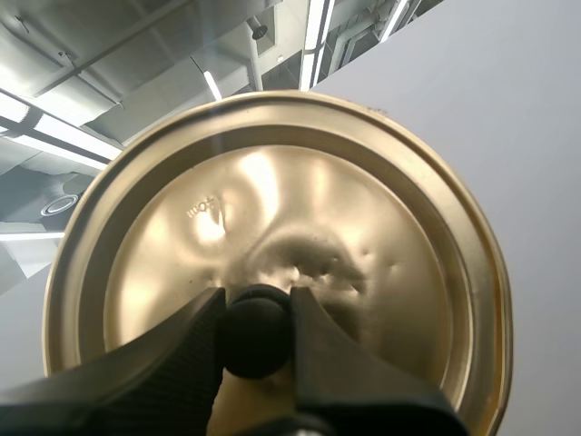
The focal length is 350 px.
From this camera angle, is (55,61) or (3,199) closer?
(55,61)

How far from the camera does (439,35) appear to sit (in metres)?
0.50

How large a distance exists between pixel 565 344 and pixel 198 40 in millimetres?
1778

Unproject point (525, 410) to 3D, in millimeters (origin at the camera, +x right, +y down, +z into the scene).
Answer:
(256, 217, 393)

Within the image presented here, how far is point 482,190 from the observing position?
43.3 cm

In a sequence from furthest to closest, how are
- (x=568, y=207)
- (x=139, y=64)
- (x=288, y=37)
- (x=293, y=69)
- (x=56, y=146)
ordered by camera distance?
(x=293, y=69) → (x=288, y=37) → (x=139, y=64) → (x=56, y=146) → (x=568, y=207)

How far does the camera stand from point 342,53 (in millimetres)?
2589

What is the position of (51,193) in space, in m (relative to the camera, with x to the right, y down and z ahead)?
(-1.268, -0.118, 1.804)

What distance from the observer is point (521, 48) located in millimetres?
482

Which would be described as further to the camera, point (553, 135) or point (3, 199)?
point (3, 199)

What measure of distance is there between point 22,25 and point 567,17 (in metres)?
1.58

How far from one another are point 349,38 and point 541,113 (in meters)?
2.30

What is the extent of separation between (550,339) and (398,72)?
0.38 m

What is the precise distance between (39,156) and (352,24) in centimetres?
199.5

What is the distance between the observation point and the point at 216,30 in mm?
1662

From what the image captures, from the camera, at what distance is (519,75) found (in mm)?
470

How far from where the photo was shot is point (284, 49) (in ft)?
6.93

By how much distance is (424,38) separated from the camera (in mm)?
497

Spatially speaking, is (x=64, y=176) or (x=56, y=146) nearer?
(x=56, y=146)

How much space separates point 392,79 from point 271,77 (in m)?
2.20

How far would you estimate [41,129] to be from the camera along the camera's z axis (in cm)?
109.6

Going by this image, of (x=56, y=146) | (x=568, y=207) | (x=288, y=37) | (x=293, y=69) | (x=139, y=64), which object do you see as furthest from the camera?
(x=293, y=69)

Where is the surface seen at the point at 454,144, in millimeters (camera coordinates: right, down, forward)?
(202, -92, 450)
